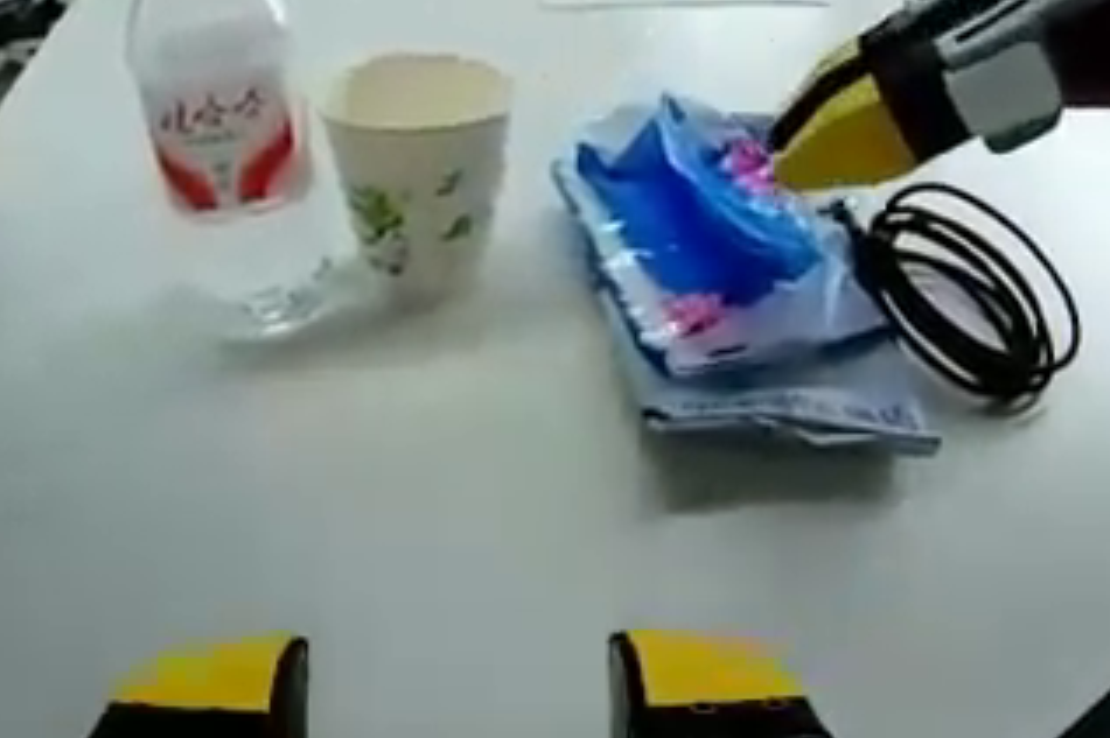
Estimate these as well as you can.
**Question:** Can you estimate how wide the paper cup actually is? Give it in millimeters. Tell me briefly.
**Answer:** Side to side, the width of the paper cup is about 57 millimetres.

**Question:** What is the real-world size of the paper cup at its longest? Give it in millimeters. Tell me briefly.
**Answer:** The overall length of the paper cup works out to 95 millimetres.

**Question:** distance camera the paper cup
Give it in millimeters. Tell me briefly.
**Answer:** In this image, the depth of the paper cup is roughly 242 millimetres.

